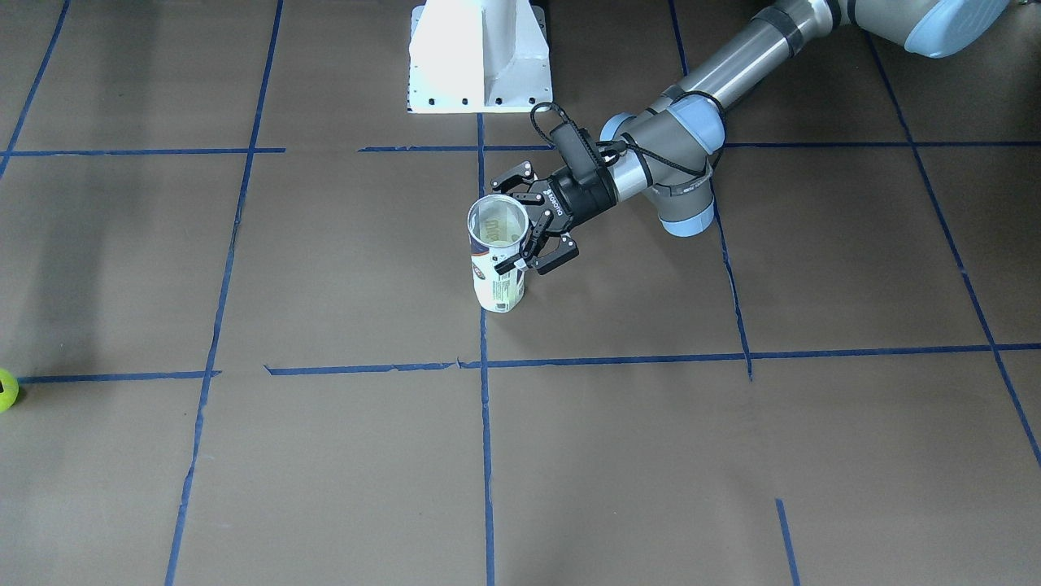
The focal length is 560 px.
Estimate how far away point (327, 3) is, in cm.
112.4
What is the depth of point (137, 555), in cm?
70.9
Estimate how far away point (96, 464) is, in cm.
75.3
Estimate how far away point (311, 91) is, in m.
1.03
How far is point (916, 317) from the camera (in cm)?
89.1
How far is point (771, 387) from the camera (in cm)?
84.3
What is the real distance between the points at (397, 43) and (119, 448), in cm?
82.4
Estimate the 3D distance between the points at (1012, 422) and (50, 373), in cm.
140.5
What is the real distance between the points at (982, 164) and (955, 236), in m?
0.18
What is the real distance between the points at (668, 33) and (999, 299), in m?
0.76
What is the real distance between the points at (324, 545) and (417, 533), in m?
0.12
